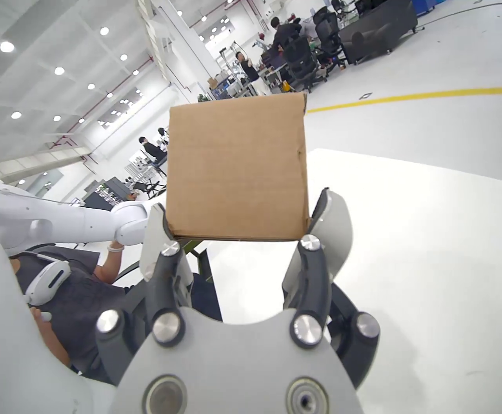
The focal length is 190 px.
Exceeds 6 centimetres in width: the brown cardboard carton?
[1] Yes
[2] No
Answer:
[1] Yes
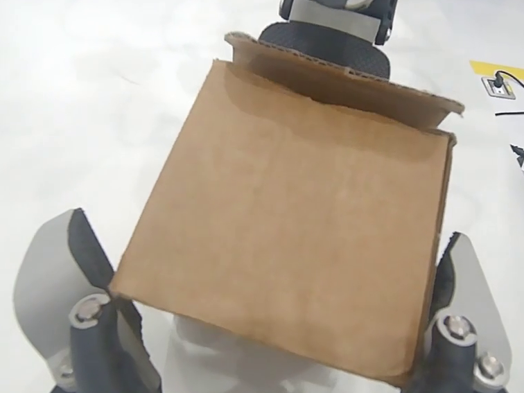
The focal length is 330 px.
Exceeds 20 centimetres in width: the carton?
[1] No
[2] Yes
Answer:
[1] No
